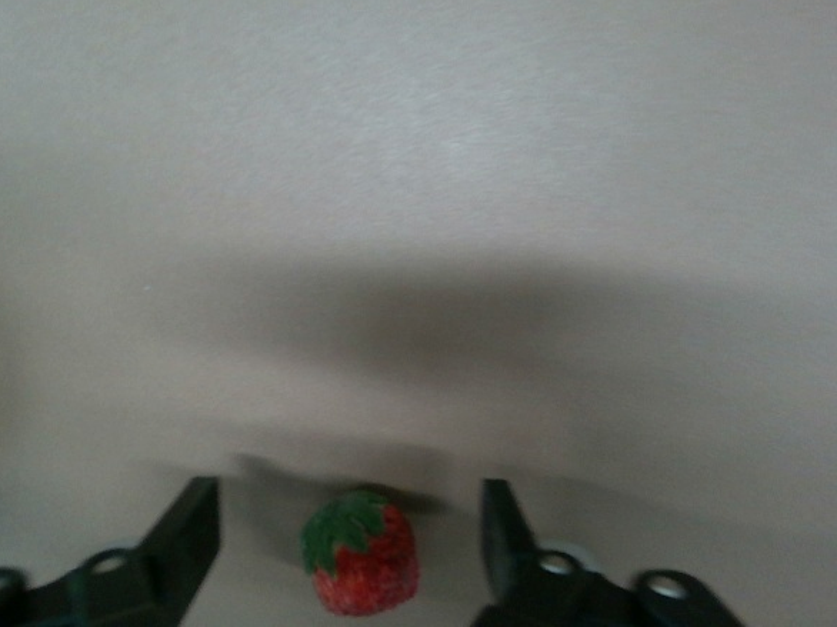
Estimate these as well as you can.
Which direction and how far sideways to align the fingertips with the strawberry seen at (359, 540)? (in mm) right: 4 mm
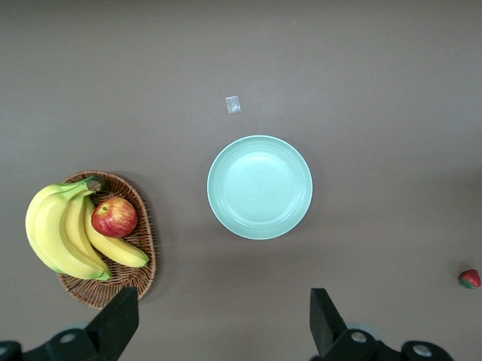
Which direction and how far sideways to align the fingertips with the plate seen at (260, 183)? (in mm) right: 42 mm
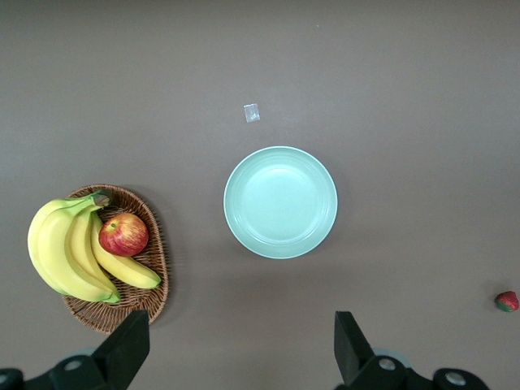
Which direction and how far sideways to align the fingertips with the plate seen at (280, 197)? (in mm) right: 42 mm
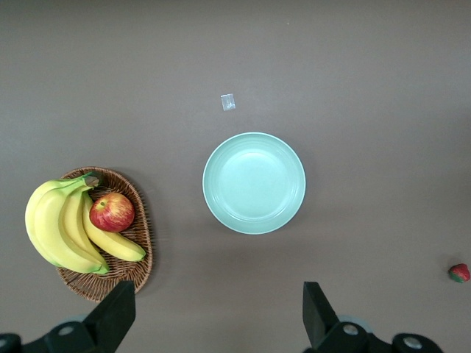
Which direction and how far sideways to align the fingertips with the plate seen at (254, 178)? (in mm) right: 42 mm
